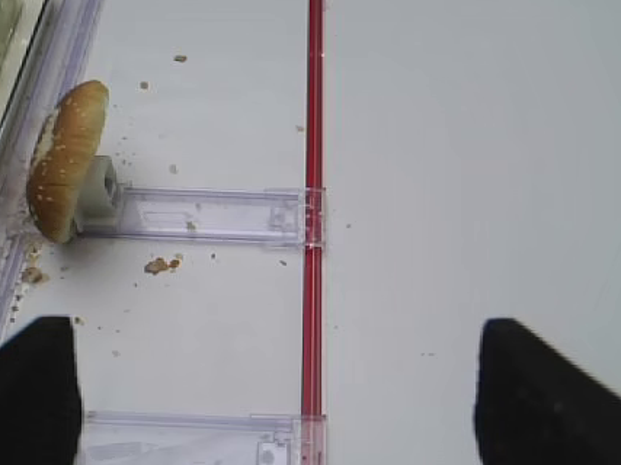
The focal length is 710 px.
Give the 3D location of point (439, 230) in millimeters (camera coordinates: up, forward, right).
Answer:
(2, 414, 74)

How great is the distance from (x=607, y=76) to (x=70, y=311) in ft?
1.237

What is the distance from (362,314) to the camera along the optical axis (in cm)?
38.2

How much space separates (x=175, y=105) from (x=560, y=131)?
24.8 centimetres

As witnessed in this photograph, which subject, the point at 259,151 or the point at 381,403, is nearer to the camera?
the point at 381,403

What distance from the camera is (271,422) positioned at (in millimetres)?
347

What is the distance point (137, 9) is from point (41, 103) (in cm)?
10.8

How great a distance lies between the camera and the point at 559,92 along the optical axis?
1.569 feet

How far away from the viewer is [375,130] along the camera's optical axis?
452 millimetres

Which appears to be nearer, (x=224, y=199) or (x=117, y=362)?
(x=117, y=362)

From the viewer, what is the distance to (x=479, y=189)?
43.1cm

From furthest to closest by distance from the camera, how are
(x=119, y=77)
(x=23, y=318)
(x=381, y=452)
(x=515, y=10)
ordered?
(x=515, y=10), (x=119, y=77), (x=23, y=318), (x=381, y=452)

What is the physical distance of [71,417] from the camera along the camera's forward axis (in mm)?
117

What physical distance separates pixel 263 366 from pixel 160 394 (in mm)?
52

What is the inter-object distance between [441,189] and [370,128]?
0.203 ft

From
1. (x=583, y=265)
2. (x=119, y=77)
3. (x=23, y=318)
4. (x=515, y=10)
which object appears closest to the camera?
(x=23, y=318)

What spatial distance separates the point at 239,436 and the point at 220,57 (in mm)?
259

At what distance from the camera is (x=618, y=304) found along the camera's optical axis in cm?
39.3

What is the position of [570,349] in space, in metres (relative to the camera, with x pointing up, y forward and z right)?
(-0.059, 0.378, 0.133)

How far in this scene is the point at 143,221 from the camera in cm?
40.5

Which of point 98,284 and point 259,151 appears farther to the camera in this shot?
point 259,151

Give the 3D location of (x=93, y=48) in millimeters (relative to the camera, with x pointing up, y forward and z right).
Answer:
(128, 480, -151)

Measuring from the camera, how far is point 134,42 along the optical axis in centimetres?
48.5
